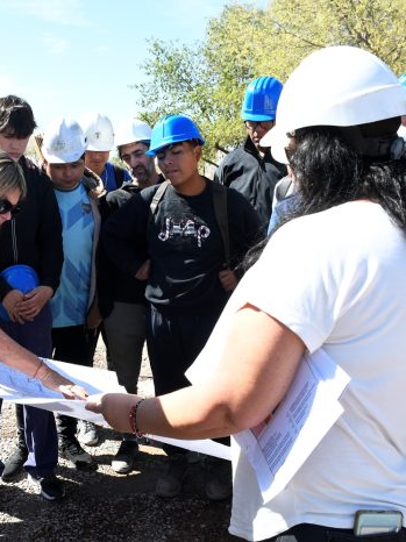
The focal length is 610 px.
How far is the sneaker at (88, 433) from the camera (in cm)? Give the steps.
Opposite edges: (87, 421), (87, 446)
Physical size parallel to the image plane ≈ 19.0 cm
Size in the image = 446 - 421 = 25 px
Depth = focal length * physical size / size in the image = 610 * 19.0 / 25 = 463.6 cm
